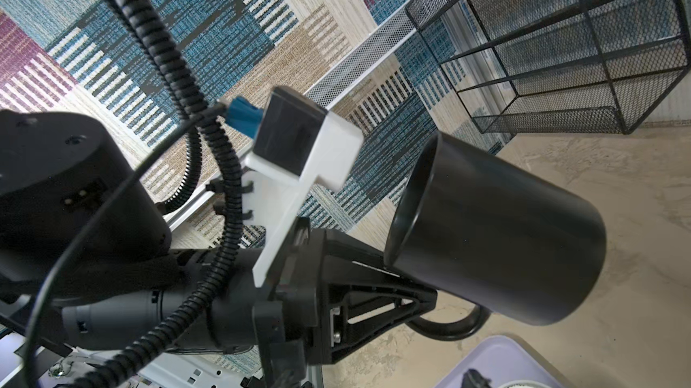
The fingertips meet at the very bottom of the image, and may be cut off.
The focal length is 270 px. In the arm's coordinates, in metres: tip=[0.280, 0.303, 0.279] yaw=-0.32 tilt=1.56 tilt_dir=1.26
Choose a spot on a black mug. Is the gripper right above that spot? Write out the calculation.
Black mug: pixel (500, 236)
Going straight down, the gripper lands: below the image
Offset right in the image ~ 0.063 m
Offset up in the image ~ 0.055 m
Image right, in the arm's axes = (cos(yaw), sin(yaw)) = (cos(-0.32), sin(-0.32)) = (0.949, -0.315)
Image up, in the arm's axes = (-sin(yaw), cos(yaw)) = (0.315, 0.949)
Move = offset right * image right + offset up * image up = 0.063 * (0.949, -0.315) + 0.055 * (0.315, 0.949) = (0.077, 0.032) m
New position = tip + move = (0.280, 0.303) + (0.077, 0.032) = (0.357, 0.335) m
Distance to move = sqrt(0.077**2 + 0.032**2) = 0.083 m
Lined up (within 0.02 m)? 0.083 >= 0.02, so no
